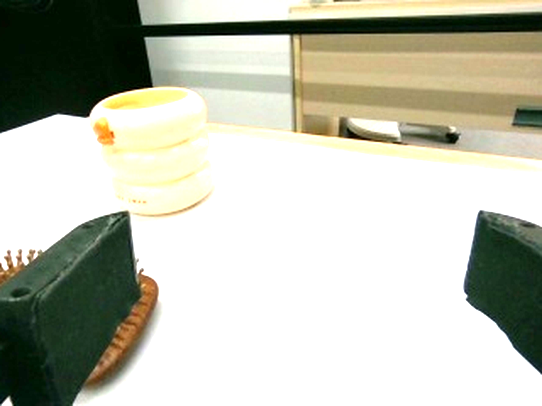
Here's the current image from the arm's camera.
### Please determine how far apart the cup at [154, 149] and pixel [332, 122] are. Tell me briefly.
A straight line from the cup at [154, 149] to pixel [332, 122] would be 66.9 inches long.

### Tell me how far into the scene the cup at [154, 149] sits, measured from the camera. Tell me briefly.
From where the picture was taken, the cup at [154, 149] is about 12.1 inches away.

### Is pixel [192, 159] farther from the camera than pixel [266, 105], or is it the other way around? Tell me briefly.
Between pixel [266, 105] and pixel [192, 159], the one that lies farther from the camera is pixel [266, 105].

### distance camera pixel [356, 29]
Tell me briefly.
The depth of pixel [356, 29] is 40.8 inches.

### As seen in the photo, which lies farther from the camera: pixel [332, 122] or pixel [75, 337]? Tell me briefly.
Measured from the camera, the farther of pixel [332, 122] and pixel [75, 337] is pixel [332, 122].

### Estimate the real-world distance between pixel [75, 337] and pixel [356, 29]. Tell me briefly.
The actual distance between pixel [75, 337] and pixel [356, 29] is close to 44.6 inches.

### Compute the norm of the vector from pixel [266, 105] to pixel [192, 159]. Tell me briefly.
A straight line from pixel [266, 105] to pixel [192, 159] would be 52.1 inches long.

